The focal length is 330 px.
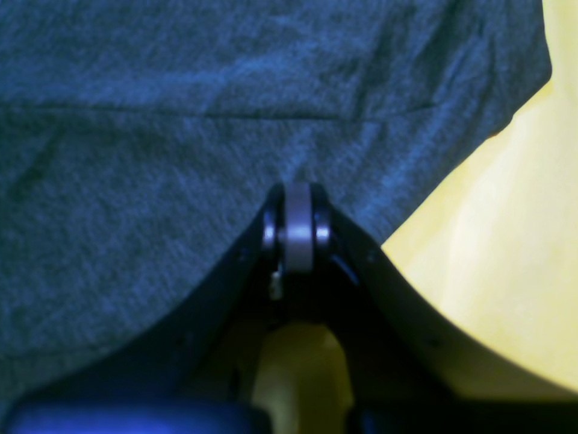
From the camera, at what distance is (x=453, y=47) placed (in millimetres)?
125

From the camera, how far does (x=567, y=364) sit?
0.433ft

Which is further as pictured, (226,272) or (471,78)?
(471,78)

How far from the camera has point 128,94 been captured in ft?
0.339

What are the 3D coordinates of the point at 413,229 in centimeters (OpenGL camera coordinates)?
(4.7, -0.5, -12.2)

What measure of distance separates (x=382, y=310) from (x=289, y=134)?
0.222 feet

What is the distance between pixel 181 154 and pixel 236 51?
41mm

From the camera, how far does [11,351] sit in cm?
9.2

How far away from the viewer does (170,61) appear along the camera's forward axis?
0.110 metres

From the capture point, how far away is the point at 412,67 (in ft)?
0.397

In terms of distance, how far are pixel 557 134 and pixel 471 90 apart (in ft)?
0.171

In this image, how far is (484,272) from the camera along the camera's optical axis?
5.01 inches

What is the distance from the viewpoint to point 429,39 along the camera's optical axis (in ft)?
0.405

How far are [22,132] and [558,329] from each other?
0.206 metres

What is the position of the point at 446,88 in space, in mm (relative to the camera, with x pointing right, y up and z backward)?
(59, 48, -121)

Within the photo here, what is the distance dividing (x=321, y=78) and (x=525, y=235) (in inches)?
4.10

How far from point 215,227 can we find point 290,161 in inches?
1.29

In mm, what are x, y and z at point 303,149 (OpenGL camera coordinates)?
(5, 23, -111)

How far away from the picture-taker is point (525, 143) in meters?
0.135
